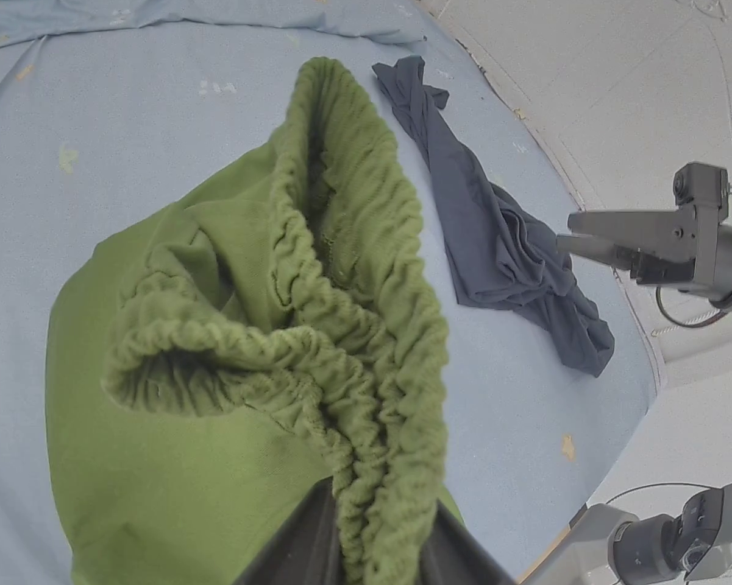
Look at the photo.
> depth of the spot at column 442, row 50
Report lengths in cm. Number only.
74.1
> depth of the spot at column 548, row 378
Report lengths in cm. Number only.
37.2
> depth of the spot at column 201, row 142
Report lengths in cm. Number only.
31.1
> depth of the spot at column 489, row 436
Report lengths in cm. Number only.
29.8
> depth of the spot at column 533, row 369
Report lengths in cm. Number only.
36.7
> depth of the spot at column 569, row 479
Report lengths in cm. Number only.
31.7
